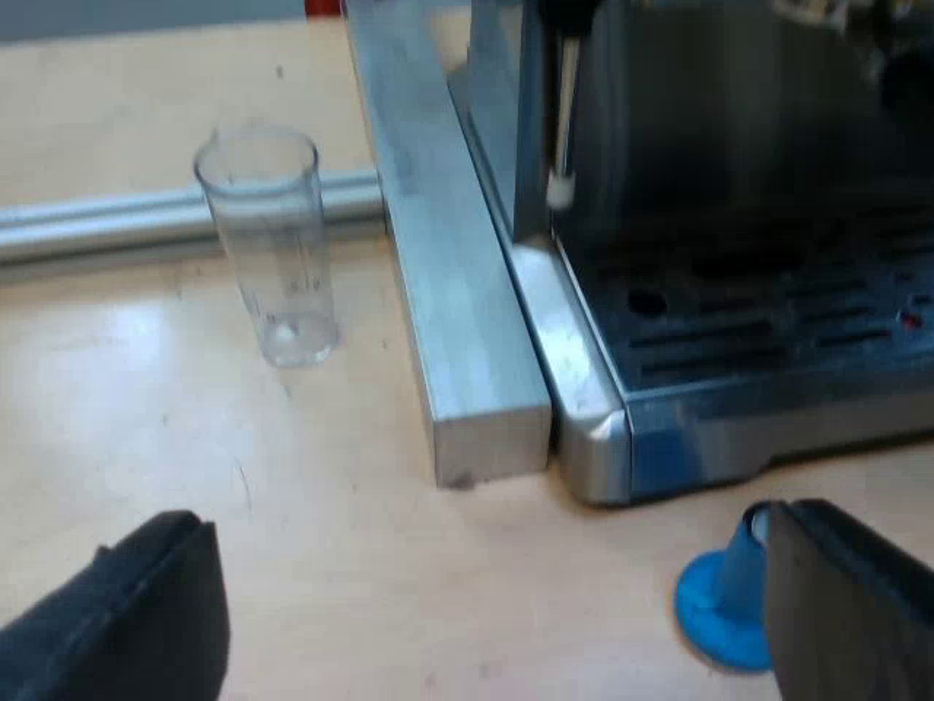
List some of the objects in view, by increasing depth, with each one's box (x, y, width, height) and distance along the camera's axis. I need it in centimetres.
1. blue plastic tamper: [674, 502, 97, 170], 33.8 cm
2. silver metal bar: [346, 0, 204, 486], 36.7 cm
3. clear plastic cup: [194, 126, 143, 241], 41.1 cm
4. espresso machine: [346, 0, 588, 505], 43.5 cm
5. silver metal bar: [0, 169, 384, 97], 48.1 cm

